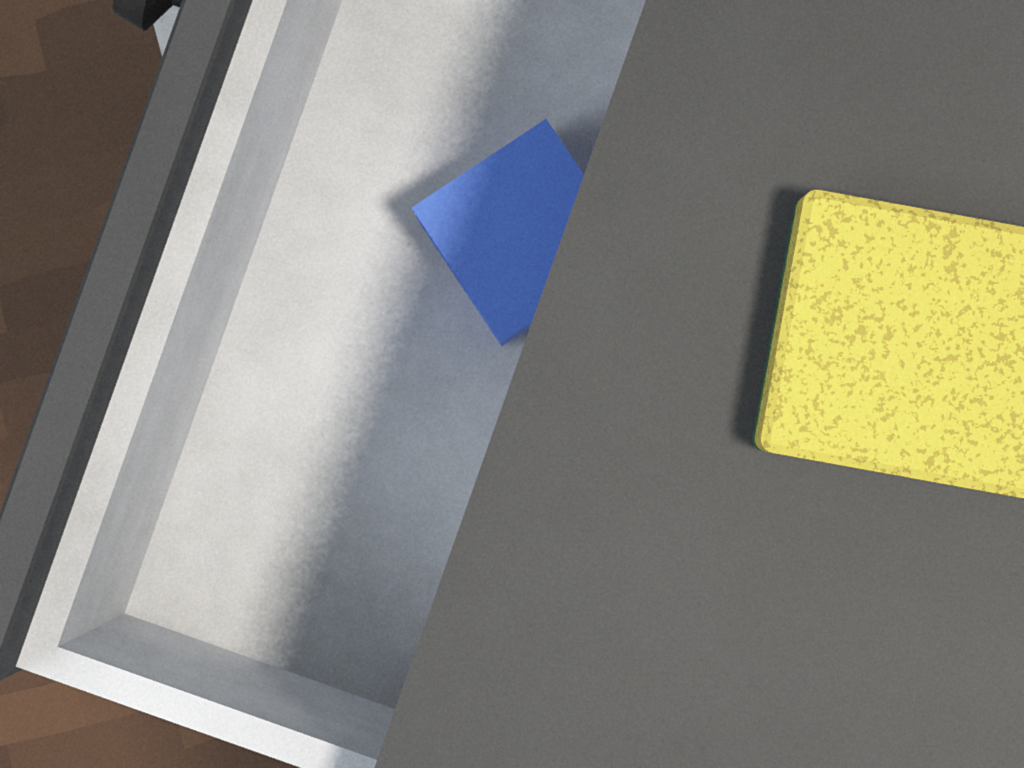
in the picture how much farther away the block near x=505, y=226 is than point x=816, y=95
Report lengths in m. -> 0.120 m.
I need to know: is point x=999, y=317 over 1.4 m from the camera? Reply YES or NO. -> NO.
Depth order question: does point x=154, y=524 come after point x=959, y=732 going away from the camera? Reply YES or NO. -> YES.
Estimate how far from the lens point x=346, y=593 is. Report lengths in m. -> 0.814 m.
